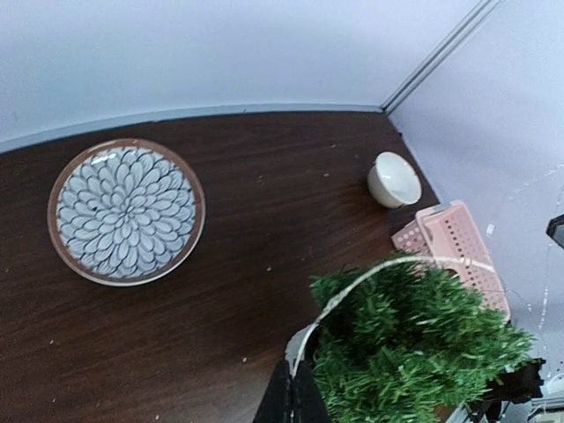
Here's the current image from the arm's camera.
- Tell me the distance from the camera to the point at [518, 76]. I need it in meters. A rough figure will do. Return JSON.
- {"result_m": 0.49}
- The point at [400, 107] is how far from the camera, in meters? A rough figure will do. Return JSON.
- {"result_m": 0.78}
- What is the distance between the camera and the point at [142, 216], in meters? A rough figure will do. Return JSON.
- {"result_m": 0.36}
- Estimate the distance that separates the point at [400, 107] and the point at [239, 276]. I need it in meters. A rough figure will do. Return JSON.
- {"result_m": 0.68}
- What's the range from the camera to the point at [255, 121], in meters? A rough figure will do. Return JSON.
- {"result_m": 0.54}
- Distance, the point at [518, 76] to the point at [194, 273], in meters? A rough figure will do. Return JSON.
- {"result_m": 0.78}
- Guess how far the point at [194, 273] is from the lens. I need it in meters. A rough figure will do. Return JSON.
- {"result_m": 0.37}
